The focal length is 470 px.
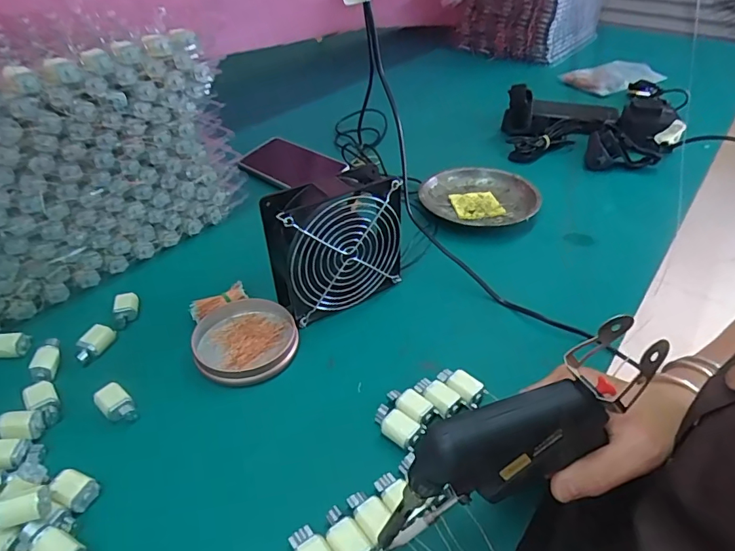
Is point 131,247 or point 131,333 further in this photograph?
point 131,247

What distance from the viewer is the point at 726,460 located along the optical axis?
23.6 centimetres

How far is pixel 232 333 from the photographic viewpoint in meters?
0.44

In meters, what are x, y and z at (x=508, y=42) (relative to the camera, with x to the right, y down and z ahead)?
(0.317, -0.523, 1.065)

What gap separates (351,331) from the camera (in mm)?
442

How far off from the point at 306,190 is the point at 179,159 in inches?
7.48

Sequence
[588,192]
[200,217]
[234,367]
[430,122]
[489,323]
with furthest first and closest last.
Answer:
[430,122] > [588,192] > [200,217] > [489,323] > [234,367]

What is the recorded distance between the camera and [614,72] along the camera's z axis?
3.160 ft

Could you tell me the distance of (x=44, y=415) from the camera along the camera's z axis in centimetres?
35.7

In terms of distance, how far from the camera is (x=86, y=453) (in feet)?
1.12

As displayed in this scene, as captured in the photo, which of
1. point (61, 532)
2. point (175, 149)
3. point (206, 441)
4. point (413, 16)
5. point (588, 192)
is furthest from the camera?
point (413, 16)

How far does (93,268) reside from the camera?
48.4 centimetres

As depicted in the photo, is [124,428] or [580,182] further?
[580,182]

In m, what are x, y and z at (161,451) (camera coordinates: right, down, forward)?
(-0.152, 0.131, 0.349)

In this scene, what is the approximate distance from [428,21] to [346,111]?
1.889 feet

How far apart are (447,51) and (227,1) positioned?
53.0 centimetres

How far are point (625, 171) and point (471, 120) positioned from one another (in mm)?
440

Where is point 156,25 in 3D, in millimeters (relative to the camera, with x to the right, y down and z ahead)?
(-237, -281, 533)

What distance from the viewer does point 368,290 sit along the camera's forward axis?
0.47 meters

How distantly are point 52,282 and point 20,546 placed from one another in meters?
0.26

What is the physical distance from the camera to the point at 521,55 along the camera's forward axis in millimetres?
1071

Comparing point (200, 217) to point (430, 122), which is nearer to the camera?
point (200, 217)

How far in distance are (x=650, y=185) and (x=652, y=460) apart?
49.1 centimetres
